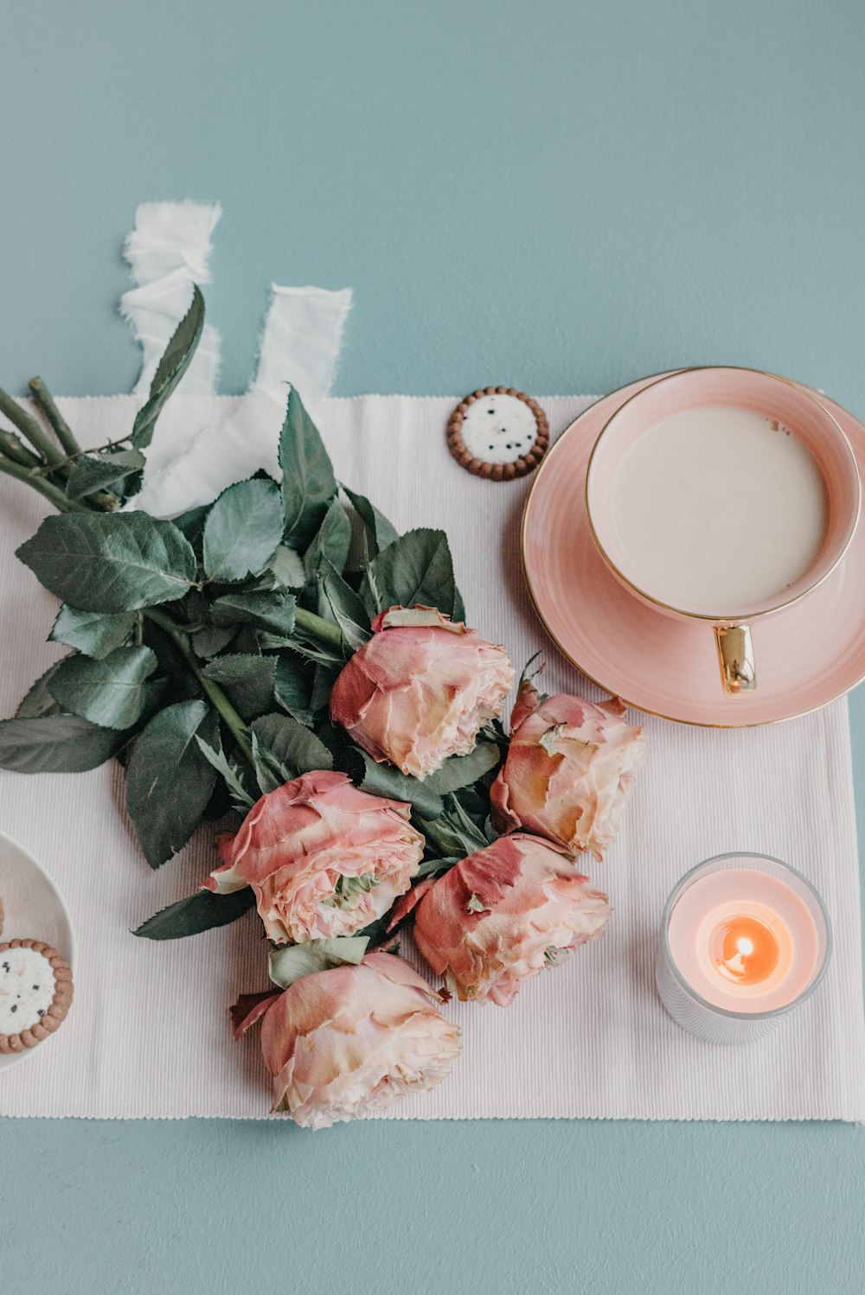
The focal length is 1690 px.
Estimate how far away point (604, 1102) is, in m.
0.768
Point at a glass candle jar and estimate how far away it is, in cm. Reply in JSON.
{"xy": [740, 947], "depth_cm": 75.4}
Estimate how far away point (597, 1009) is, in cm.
77.1
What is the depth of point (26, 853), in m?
0.761
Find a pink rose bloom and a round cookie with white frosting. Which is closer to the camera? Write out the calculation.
Pink rose bloom: pixel (351, 1039), depth ≈ 68.5 cm
Round cookie with white frosting: pixel (497, 433), depth ≈ 80.9 cm
Depths: 68.5 < 80.9
Closer to the camera: pink rose bloom
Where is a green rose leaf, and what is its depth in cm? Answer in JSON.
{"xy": [110, 559], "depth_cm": 68.6}
